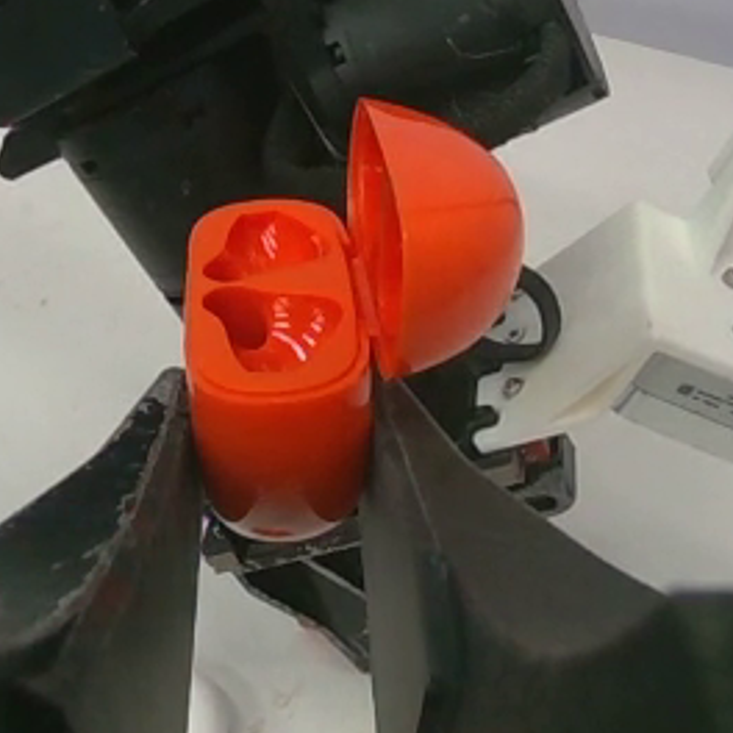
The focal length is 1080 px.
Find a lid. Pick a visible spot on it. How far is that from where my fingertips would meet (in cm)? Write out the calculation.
Where the fingertips would meet: pixel (285, 397), depth: about 14.9 cm
Lid: pixel (437, 226), depth: about 11.1 cm
Forward = object depth - fingertip depth = 11.1 - 14.9 = -3.8 cm
Right of the fingertips: about 1.6 cm
Down from the fingertips: about -2.2 cm
Distance = sqrt(forward^2 + right^2 + down^2) = sqrt((-3.8)^2 + 1.6^2 + (-2.2)^2) = 4.7 cm
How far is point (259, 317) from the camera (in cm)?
12.6
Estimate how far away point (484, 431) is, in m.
0.26
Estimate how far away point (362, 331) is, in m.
0.12
